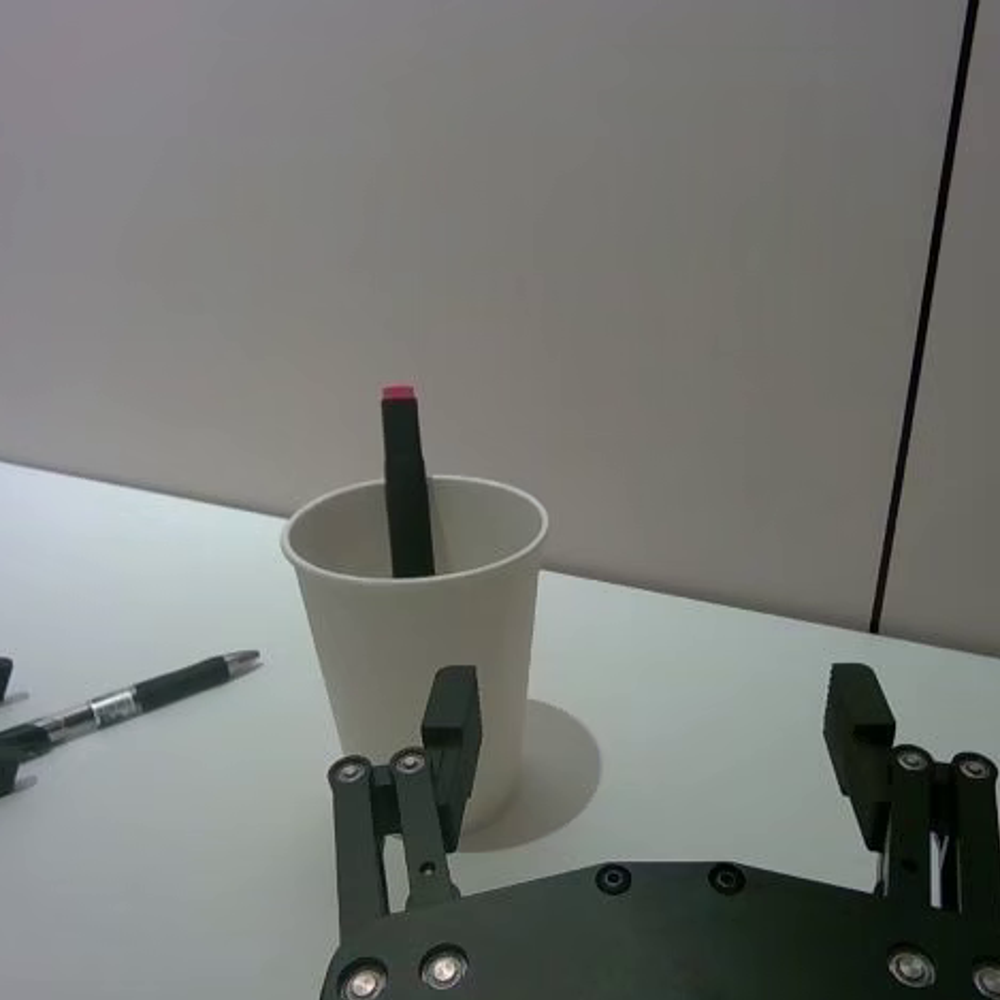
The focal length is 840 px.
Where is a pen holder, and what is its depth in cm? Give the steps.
Location: (427, 619)
Endpoints: (312, 636), (529, 660)
Size in pixels = √((529 - 312)² + (660 - 636)²) = 218 px
Real size ≈ 7.0 cm
Depth = focal length · real size / size in pixels = 840 · 7.0 / 218 = 27.0 cm
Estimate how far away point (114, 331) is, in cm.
56.4
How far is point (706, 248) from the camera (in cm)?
40.2
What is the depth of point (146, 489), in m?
0.614
